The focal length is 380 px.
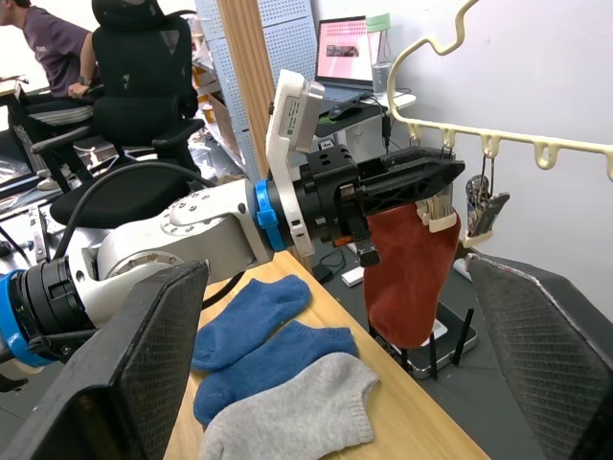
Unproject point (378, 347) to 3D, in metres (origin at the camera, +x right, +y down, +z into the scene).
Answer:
(0.078, 0.128, 0.405)

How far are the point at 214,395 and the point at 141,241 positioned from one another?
20.4cm

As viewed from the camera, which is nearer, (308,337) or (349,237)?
(349,237)

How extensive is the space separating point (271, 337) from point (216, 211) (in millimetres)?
238

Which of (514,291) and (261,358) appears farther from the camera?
(261,358)

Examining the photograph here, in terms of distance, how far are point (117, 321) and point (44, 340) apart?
8.16 inches

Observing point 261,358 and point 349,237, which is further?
point 261,358

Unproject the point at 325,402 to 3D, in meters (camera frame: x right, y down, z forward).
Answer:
(0.018, 0.163, 0.351)

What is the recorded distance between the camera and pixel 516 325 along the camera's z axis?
0.082m

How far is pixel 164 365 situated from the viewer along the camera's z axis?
0.241 ft

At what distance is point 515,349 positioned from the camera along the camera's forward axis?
0.083 metres

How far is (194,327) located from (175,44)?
1.597 metres

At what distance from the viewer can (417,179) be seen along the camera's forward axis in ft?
0.794

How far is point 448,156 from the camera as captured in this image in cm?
25.9

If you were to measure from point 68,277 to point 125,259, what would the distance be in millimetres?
41

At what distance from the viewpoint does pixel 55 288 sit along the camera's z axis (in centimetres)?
23.2

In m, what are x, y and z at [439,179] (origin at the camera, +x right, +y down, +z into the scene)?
(0.088, -0.033, 0.247)

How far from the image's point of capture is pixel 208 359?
409 millimetres

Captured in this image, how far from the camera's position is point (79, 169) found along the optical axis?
1.572 meters

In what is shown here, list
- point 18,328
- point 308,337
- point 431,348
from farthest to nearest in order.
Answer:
point 431,348 > point 308,337 > point 18,328

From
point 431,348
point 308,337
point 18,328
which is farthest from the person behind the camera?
point 431,348

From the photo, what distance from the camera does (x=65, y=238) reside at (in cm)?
25.8

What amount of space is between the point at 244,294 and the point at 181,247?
10.60 inches
